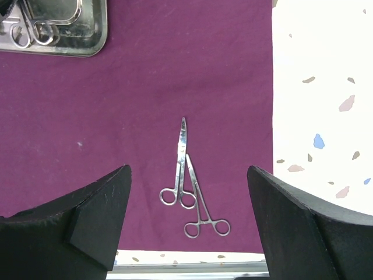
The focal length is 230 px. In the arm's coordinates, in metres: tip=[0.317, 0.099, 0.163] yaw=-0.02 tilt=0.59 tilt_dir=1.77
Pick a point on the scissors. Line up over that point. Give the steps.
Scissors: at (179, 158)
Spot straight below the gripper: (207, 123)
Offset right in the image ≈ -0.037 m
Offset up in the image ≈ -0.051 m
Image right, in the arm's axes = (cos(yaw), sin(yaw)) = (cos(-0.02), sin(-0.02)) = (1.000, -0.020)
Image up, in the arm's axes = (-sin(yaw), cos(yaw)) = (0.020, 1.000)
Move = offset right × image right + offset up × image up = -0.037 × (1.000, -0.020) + (-0.051) × (0.020, 1.000) = (-0.038, -0.050) m
Goal = tip + move = (0.317, 0.099) + (-0.038, -0.050) = (0.279, 0.049) m
Length of the move = √((-0.038)² + (-0.050)²) = 0.063 m
Lined up to begin with (within 0.02 m)? 0.063 ≥ 0.02, so no
